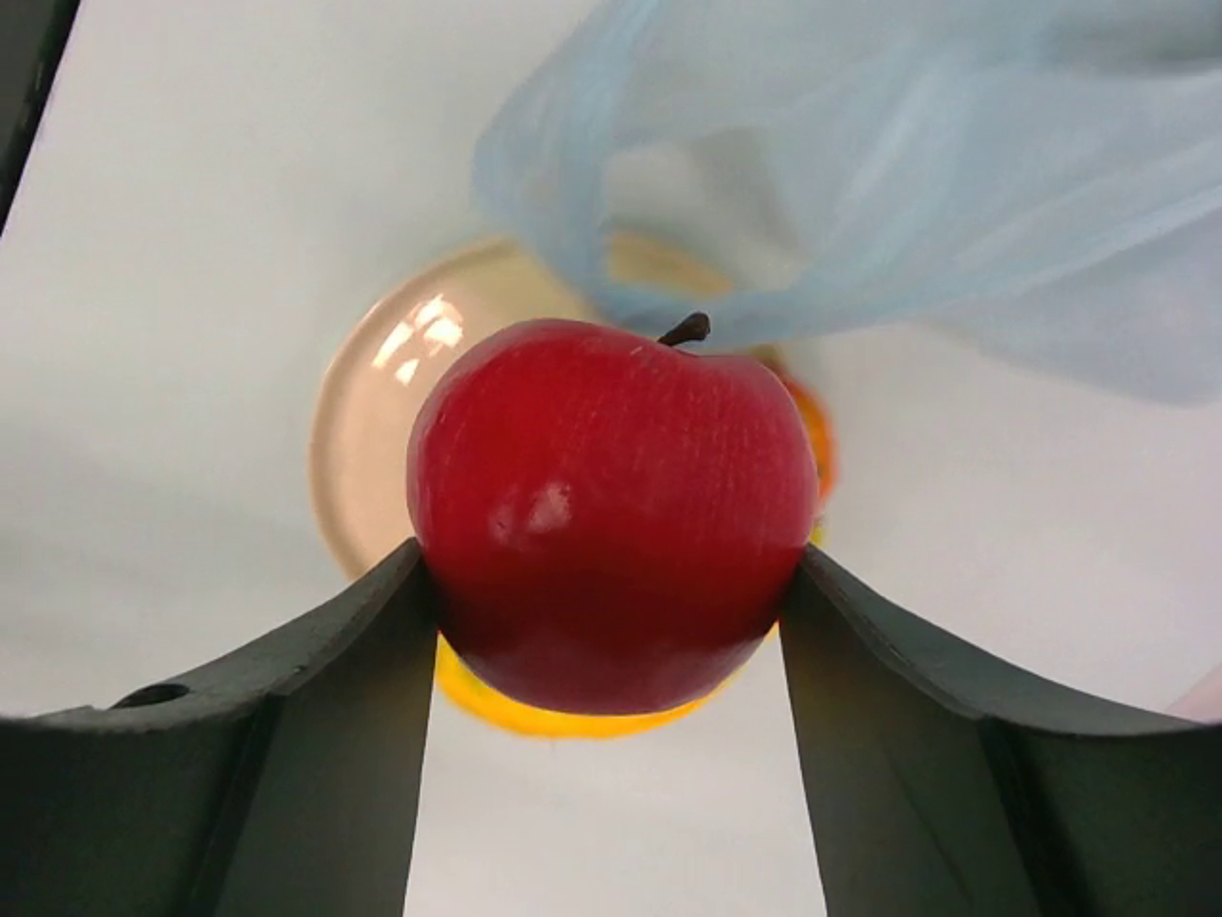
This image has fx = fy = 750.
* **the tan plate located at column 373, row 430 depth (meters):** 0.304
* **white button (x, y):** no white button in view
